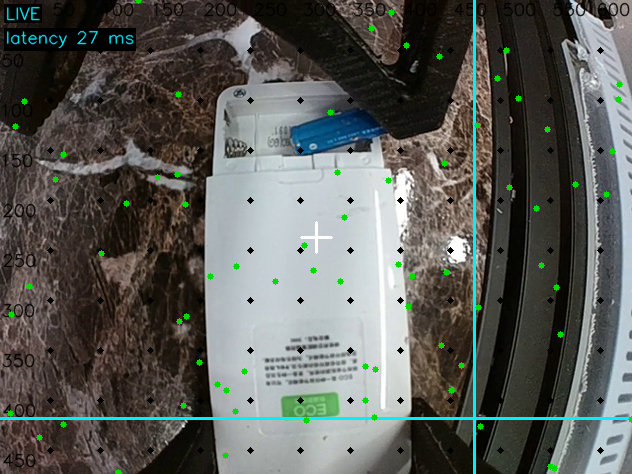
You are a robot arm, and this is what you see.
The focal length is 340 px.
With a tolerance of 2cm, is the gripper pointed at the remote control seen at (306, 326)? Nope.
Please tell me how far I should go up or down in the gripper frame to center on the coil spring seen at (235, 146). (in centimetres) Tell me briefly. Approximately 7.1cm up.
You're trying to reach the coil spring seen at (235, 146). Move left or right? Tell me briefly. Left, as far as I can tell.
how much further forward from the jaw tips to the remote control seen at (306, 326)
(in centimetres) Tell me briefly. Something like 0.6cm.
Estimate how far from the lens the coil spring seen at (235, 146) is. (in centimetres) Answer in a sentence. The coil spring seen at (235, 146) sits about 10.6cm away.
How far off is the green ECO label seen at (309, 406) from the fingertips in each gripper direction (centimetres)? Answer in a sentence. Move the gripper 0.2cm left, 1.4cm up and 0.7cm back.
